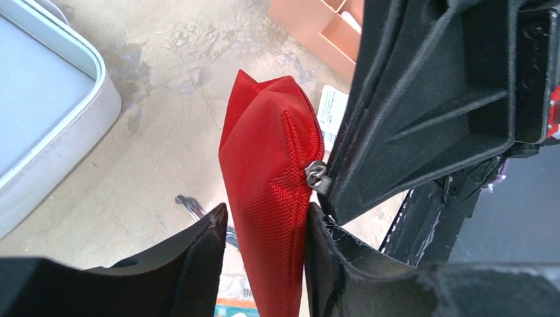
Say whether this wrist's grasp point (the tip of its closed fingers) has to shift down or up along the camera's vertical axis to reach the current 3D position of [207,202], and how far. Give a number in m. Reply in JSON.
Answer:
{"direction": "down", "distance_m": 0.026}

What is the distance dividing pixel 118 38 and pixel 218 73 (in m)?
0.126

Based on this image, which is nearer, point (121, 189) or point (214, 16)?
point (121, 189)

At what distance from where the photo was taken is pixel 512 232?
0.517 meters

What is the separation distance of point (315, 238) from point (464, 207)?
1.579ft

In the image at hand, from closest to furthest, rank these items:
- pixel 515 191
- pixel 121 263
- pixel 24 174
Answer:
pixel 121 263 < pixel 24 174 < pixel 515 191

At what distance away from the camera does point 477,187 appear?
0.497 m

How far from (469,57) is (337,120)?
309 millimetres

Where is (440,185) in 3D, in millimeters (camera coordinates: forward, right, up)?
(479, 266, -41)

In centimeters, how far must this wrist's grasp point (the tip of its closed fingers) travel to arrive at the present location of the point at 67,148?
23.5

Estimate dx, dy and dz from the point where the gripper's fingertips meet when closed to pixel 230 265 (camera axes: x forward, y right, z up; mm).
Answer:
(199, -58, -102)

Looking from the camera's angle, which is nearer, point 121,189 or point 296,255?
point 296,255

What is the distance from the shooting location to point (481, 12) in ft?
0.320

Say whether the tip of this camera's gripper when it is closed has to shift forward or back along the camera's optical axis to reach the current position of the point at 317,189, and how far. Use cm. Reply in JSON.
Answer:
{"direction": "back", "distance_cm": 3.8}

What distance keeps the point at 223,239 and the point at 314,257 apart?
0.044 metres

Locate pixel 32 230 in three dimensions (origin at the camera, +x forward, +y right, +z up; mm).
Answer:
(287, -257, -71)

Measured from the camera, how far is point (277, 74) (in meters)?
0.416

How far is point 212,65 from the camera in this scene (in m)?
0.385

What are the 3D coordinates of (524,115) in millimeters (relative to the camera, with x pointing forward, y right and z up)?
(106, 91, 17)

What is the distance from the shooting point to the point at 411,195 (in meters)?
0.460

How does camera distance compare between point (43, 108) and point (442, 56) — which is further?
point (43, 108)

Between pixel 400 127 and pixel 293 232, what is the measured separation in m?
0.059

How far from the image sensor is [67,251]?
0.294 meters

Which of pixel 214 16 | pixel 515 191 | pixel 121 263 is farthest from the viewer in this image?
pixel 515 191

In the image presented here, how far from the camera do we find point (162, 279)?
0.218 feet

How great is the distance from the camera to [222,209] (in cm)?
13.9

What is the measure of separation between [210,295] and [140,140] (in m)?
0.280
